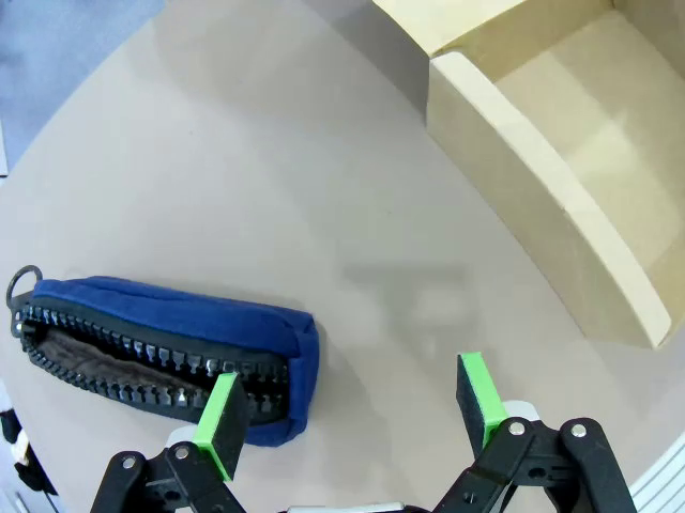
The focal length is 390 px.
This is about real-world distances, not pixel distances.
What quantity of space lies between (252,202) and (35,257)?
245mm

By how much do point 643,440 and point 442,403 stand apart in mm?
168

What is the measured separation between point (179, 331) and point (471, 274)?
0.176 metres

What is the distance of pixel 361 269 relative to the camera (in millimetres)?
251

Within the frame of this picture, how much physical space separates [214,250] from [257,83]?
13.5 centimetres

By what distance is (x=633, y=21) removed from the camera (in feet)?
0.759

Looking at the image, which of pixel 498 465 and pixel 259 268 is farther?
pixel 259 268

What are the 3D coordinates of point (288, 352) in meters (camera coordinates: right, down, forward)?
(-0.027, 0.044, 0.183)

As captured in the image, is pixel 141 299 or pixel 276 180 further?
pixel 276 180

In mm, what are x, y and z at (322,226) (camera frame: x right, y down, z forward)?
(-14, -24, 258)

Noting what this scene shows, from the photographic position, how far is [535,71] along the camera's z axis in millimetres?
246

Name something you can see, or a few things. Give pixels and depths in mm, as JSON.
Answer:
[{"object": "table", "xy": [321, 161], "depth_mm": 263}, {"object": "box", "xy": [535, 204], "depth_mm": 180}, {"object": "blue pouch", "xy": [162, 342], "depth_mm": 163}]

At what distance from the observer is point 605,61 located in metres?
0.239

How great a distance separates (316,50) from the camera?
0.275 m

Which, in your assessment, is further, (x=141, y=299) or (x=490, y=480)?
(x=141, y=299)

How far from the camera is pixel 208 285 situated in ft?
0.870

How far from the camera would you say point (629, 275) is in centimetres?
14.5

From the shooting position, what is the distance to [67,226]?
294mm
